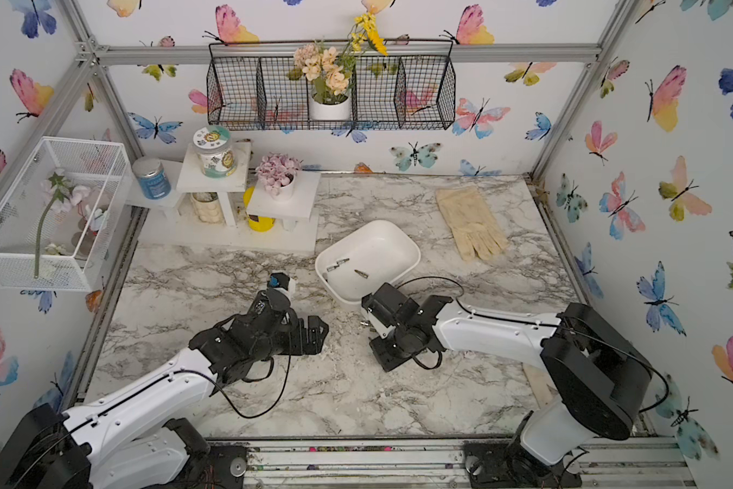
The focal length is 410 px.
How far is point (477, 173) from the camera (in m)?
1.253
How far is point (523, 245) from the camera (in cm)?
107.8
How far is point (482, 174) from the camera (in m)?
1.247
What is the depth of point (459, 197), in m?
1.177
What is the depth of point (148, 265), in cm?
104.3
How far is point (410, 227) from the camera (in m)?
1.120
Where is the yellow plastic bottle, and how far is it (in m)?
(259, 224), 1.055 m
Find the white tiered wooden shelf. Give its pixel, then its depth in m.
(234, 213), 1.070 m
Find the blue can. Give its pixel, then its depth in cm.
(154, 183), 92.2 cm
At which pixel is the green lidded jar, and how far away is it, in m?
(217, 158), 0.866 m
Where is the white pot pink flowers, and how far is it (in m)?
(277, 172), 0.886 m
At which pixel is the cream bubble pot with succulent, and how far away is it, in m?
(206, 203), 1.047 m
